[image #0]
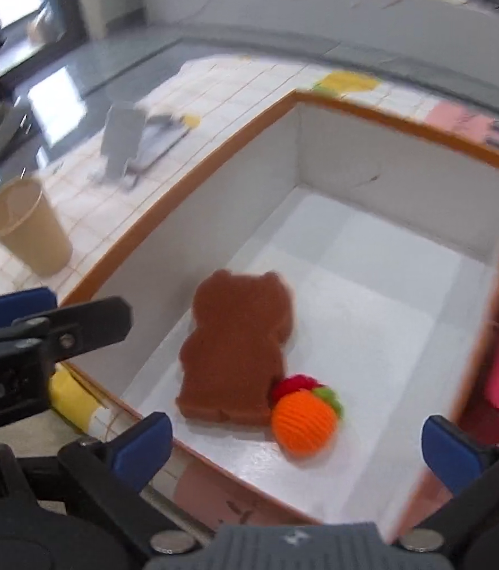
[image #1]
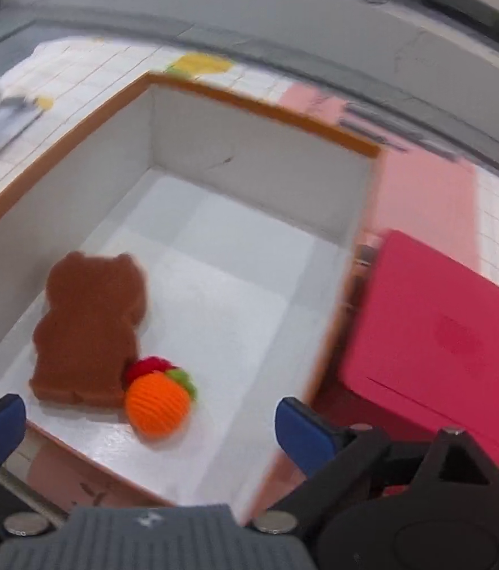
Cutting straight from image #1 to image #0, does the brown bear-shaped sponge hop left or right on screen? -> right
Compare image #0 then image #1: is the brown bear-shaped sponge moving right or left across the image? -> left
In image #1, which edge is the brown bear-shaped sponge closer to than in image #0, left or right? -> left
